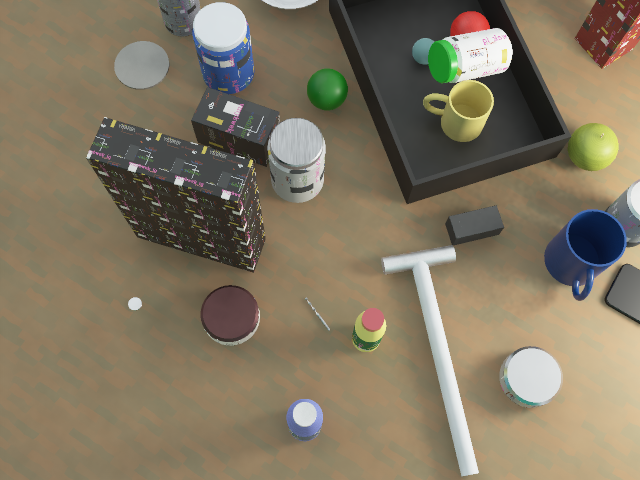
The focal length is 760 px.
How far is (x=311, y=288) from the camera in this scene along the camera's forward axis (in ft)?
3.81

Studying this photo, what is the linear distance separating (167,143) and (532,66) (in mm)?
616

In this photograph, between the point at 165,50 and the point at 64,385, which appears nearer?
the point at 64,385

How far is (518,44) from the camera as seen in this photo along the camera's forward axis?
1.23 metres

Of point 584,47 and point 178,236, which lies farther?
point 584,47

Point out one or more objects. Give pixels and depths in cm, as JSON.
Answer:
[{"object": "jar", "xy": [223, 47], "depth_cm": 113.6}, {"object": "box", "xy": [181, 193], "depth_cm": 92.1}]

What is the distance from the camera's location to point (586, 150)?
117.6 centimetres

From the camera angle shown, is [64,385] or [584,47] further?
[584,47]

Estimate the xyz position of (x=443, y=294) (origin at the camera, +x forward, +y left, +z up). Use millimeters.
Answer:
(1160, -188, -83)

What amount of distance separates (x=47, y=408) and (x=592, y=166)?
2.936ft

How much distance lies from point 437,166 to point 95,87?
1.897ft

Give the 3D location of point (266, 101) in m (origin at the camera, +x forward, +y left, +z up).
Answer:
(1.262, 0.088, 0.229)

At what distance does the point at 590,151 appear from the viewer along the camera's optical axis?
46.20 inches

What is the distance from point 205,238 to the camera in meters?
1.07

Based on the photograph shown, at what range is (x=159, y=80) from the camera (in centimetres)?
126.7

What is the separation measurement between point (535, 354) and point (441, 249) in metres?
0.20

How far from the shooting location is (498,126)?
1.25 m

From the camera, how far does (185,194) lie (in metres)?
0.92
